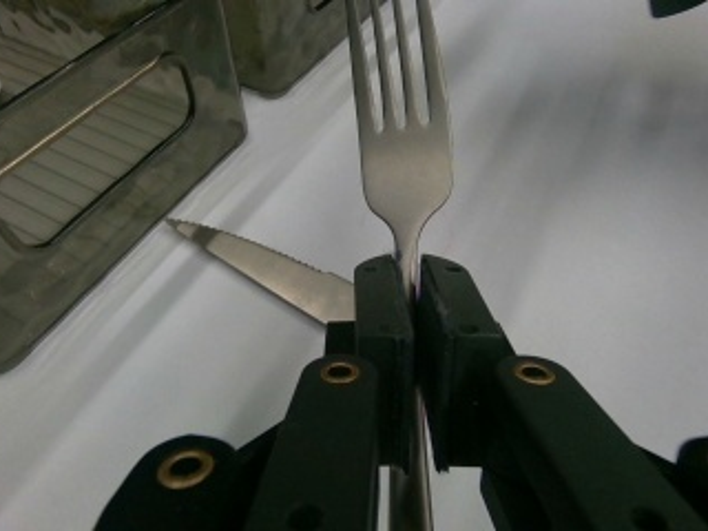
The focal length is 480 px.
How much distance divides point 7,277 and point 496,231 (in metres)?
0.180

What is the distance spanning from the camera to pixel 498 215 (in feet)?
0.701

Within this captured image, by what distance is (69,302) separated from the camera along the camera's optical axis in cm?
17.7

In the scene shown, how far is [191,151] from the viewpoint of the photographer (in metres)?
0.205

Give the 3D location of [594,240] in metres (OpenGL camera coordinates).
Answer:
(0.105, 0.011, -0.206)

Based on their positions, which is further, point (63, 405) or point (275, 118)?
point (275, 118)

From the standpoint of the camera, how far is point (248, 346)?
0.574 feet

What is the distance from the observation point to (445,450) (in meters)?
0.076

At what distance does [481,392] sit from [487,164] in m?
0.180

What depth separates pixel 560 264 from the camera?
19.8cm

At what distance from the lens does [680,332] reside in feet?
0.588

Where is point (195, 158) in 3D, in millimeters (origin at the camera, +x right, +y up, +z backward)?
(-68, 46, -209)

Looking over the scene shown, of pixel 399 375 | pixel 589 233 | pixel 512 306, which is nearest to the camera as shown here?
pixel 399 375

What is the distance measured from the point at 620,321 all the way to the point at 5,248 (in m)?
0.213

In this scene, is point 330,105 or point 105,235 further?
point 330,105

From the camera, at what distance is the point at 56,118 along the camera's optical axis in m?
0.143

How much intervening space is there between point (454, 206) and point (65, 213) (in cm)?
17.0
